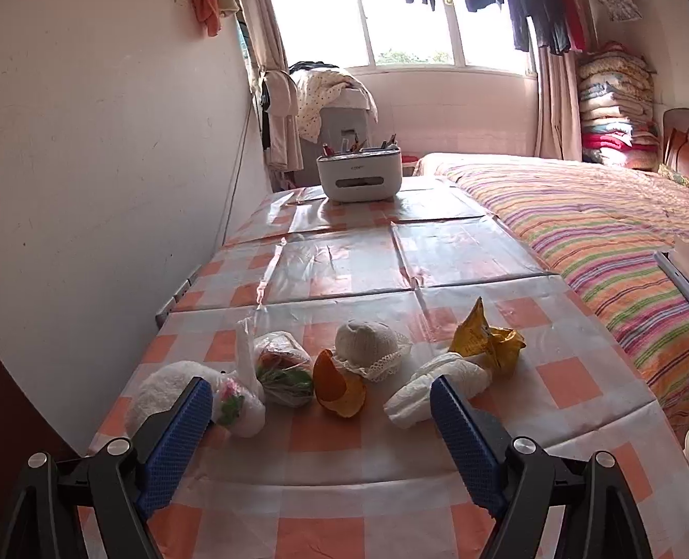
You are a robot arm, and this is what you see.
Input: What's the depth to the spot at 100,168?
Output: 46 cm
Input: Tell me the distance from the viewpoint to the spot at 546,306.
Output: 33 cm
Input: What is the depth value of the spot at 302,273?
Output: 47 cm
